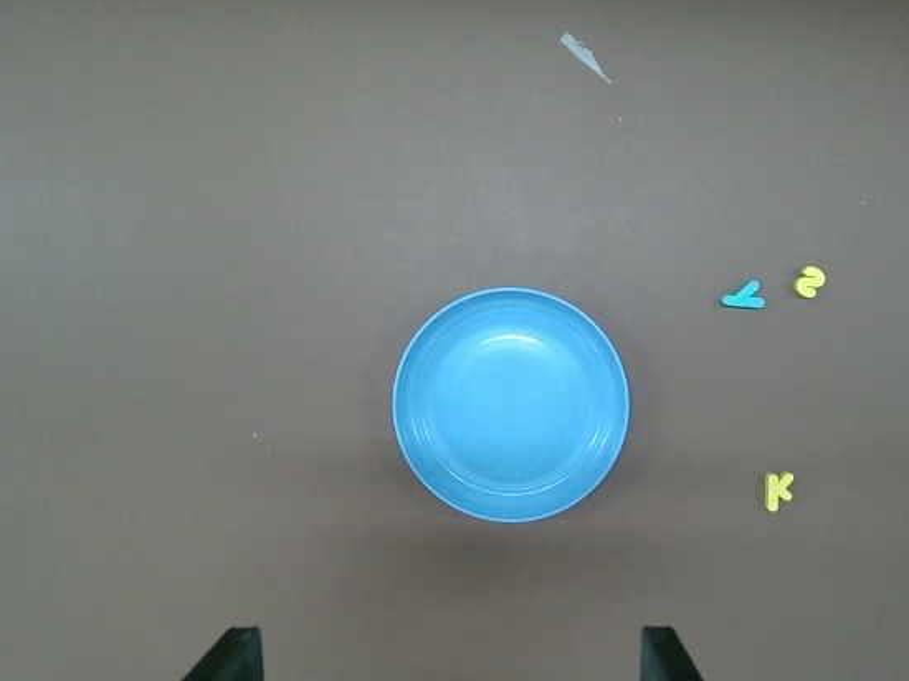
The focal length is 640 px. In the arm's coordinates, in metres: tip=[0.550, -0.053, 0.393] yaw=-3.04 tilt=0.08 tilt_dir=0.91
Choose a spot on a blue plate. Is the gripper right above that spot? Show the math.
Blue plate: pixel (509, 384)
Where the gripper would land: (508, 403)
Gap right in the image ≈ 0.002 m
Gap up in the image ≈ 0.017 m
Image right, in the arm's axes = (cos(yaw), sin(yaw)) = (cos(-3.04), sin(-3.04)) = (-0.995, -0.101)
Image up, in the arm's axes = (-sin(yaw), cos(yaw)) = (0.101, -0.995)
Move = gap right × image right + gap up × image up = 0.002 × (-0.995, -0.101) + 0.017 × (0.101, -0.995) = (0.000, -0.017) m
New position = tip + move = (0.550, -0.053) + (0.000, -0.017) = (0.550, -0.070) m
Length of the move = √(0.000² + (-0.017)²) = 0.017 m
Lined up (within 0.02 m)? 0.017 < 0.02, so yes
